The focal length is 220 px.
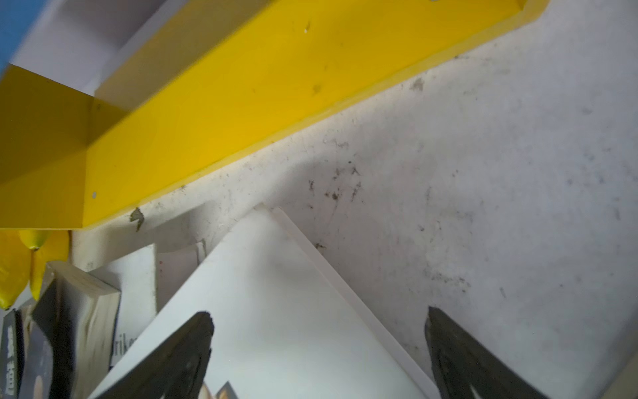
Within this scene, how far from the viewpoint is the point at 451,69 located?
0.139 meters

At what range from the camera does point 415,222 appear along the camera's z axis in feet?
0.446

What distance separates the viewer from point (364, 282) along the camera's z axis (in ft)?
0.474

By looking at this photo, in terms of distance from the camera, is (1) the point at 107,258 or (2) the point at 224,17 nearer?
(2) the point at 224,17

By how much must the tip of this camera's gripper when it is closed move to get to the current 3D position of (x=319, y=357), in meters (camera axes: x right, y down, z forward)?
(0.002, 0.035, 0.030)

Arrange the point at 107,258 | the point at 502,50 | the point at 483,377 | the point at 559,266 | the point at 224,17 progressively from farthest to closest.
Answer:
the point at 107,258 > the point at 224,17 > the point at 502,50 > the point at 559,266 > the point at 483,377

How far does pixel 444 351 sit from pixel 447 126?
0.366 ft

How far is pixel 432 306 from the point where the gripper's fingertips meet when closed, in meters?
0.073

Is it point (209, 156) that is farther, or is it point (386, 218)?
point (209, 156)

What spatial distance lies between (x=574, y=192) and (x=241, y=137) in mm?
214

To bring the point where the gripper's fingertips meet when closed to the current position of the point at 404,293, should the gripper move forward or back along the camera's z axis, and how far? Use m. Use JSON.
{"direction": "forward", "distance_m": 0.038}

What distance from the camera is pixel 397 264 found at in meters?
0.137

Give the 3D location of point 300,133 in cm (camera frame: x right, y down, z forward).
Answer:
(-1.2, -4.7, 18.3)

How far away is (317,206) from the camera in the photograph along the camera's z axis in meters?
0.167

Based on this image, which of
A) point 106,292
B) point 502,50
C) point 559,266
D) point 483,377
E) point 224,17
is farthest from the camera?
point 224,17

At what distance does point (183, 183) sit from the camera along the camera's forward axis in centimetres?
23.6

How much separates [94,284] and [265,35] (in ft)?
0.835

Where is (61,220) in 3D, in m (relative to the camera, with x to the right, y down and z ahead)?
(-0.331, 0.031, 0.291)

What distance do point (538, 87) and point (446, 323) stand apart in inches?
4.95

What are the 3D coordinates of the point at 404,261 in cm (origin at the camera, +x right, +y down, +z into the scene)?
(5.4, 3.7, 13.6)

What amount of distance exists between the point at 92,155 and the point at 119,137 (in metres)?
0.070

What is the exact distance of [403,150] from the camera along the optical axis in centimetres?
14.5

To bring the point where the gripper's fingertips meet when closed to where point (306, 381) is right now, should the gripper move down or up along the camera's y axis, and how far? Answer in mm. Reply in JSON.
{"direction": "down", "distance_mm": 47}

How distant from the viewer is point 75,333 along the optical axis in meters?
0.172

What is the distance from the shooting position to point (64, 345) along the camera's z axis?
0.181 metres

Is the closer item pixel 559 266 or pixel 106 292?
pixel 559 266
